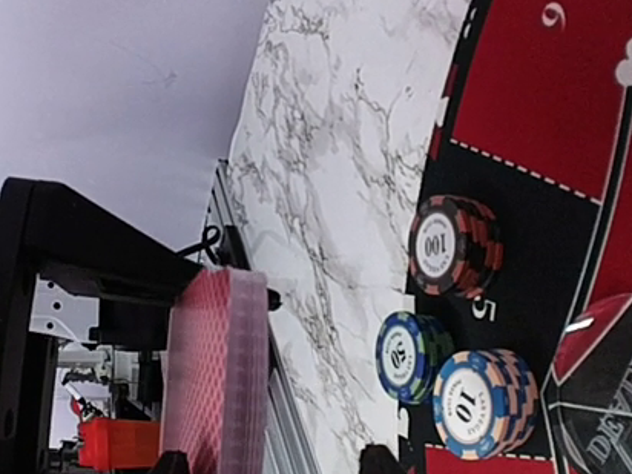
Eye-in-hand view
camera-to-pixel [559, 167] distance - 6.8 inches
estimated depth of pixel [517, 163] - 7.6 inches
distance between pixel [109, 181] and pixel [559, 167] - 23.5 inches
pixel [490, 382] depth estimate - 6.7 inches
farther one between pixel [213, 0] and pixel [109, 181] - Pixel [109, 181]
